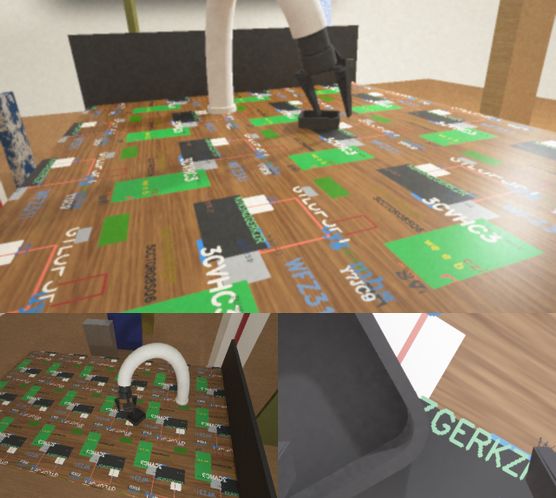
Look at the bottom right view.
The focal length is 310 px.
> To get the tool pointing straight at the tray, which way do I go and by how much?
0.054 meters left; 0.015 meters up
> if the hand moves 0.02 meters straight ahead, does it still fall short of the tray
Yes
